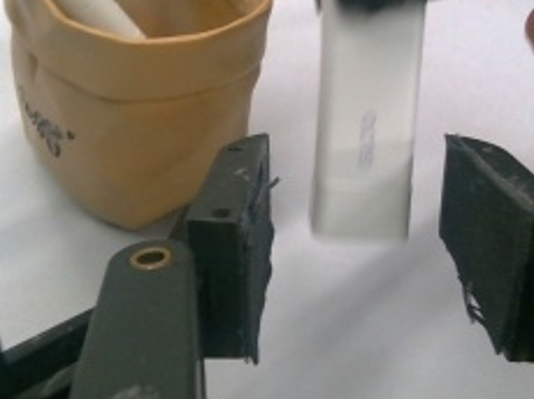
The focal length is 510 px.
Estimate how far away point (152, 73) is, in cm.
12.5
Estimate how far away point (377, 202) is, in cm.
11.1
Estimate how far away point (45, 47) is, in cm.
12.7
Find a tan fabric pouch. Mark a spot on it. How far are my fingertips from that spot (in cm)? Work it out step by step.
Where the fingertips would meet: pixel (351, 178), depth ≈ 11.2 cm
Tan fabric pouch: pixel (133, 105), depth ≈ 13.2 cm
Ahead = object depth - fingertip depth = 13.2 - 11.2 = 2.0 cm
Right of the fingertips ≈ -5.5 cm
Down from the fingertips ≈ -1.9 cm
Distance = sqrt(ahead^2 + right^2 + down^2) = sqrt(2.0^2 + (-5.5)^2 + (-1.9)^2) = 6.2 cm
